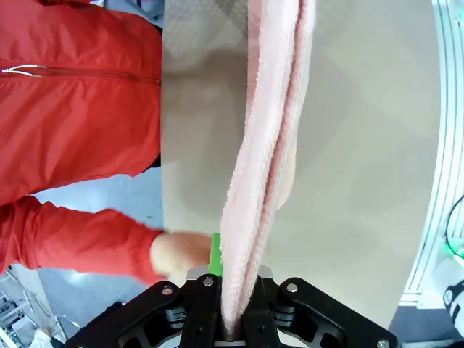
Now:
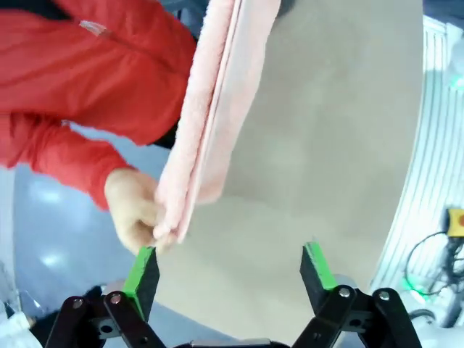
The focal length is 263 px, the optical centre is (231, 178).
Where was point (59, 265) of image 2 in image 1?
[88, 283]
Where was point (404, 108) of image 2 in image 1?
[423, 56]
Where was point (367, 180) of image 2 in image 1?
[396, 151]
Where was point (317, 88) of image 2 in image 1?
[316, 48]
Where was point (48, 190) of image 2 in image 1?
hidden
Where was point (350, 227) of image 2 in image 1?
[385, 209]
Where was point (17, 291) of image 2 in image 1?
[55, 317]
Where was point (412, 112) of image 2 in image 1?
[433, 60]
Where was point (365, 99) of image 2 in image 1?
[377, 52]
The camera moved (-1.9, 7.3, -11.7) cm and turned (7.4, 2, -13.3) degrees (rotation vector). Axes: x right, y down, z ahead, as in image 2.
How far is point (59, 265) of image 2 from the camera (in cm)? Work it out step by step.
In image 1: (88, 283)
Lens distortion: too large to triangulate
Estimated depth: about 211.0 cm
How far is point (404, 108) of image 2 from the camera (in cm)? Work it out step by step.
In image 1: (423, 56)
Lens distortion: too large to triangulate
Estimated depth: about 52.3 cm
